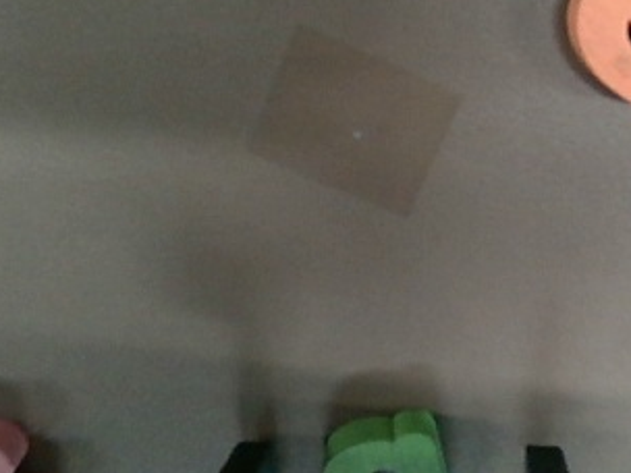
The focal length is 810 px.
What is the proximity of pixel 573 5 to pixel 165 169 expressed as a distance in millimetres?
73

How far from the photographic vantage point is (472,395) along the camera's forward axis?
15.5 cm

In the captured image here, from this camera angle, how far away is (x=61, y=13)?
0.134m

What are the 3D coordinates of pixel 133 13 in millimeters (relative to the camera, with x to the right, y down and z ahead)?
(-28, -36, 133)

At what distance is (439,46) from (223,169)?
42mm

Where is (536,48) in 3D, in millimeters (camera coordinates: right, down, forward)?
(37, -31, 129)

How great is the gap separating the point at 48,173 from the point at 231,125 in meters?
0.032

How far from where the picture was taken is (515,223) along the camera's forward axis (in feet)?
0.462

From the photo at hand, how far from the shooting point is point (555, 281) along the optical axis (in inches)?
5.69

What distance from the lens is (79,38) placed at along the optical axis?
0.444 feet

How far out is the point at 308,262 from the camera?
0.483 ft

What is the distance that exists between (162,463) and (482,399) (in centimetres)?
6.4

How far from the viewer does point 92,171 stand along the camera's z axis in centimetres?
14.4

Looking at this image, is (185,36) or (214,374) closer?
(185,36)

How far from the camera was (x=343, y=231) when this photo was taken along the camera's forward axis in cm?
14.4

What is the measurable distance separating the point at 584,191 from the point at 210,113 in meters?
0.066

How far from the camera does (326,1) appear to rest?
0.424ft

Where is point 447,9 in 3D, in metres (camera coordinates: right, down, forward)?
(0.021, -0.037, 0.128)

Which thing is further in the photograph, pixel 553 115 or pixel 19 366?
pixel 19 366

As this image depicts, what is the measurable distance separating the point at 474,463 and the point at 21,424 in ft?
0.286
